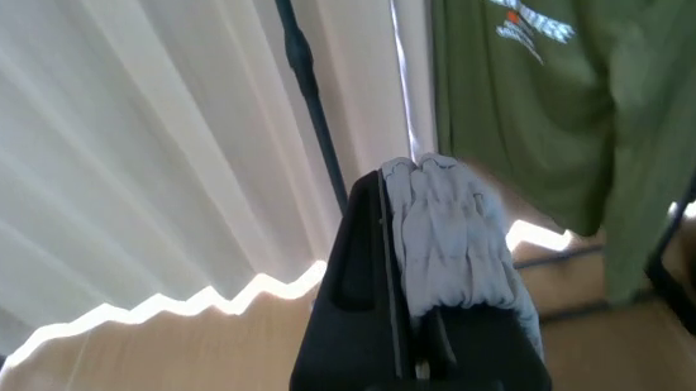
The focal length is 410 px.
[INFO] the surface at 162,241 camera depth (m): 1.079
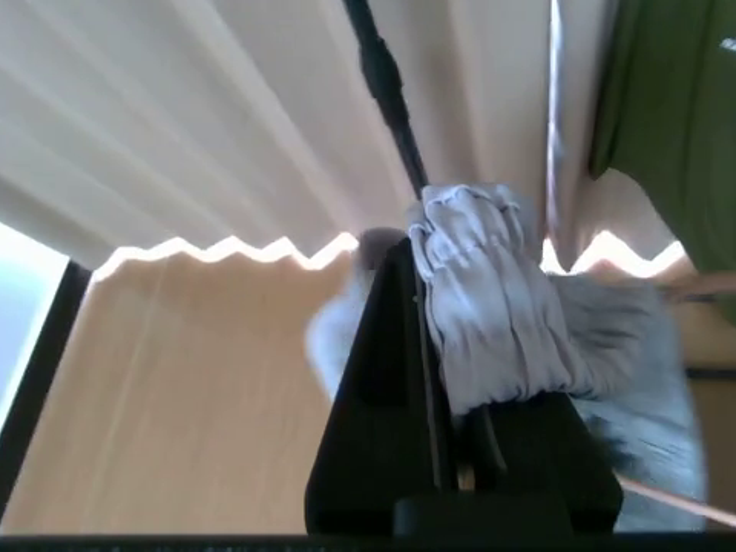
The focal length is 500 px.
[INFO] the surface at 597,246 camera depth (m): 1.066
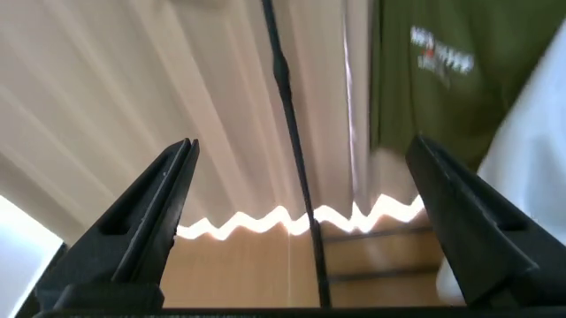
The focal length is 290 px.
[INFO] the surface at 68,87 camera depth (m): 0.834
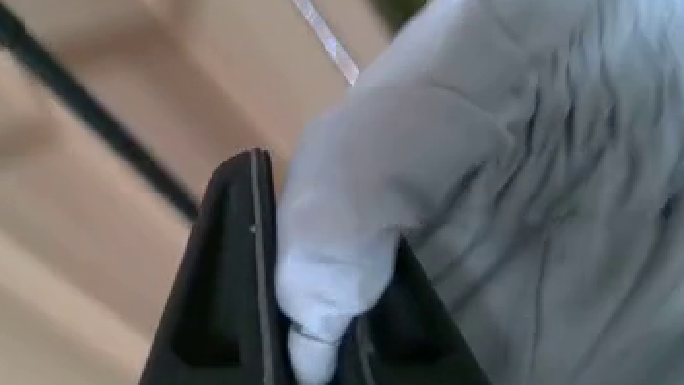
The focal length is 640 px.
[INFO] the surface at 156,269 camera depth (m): 0.694
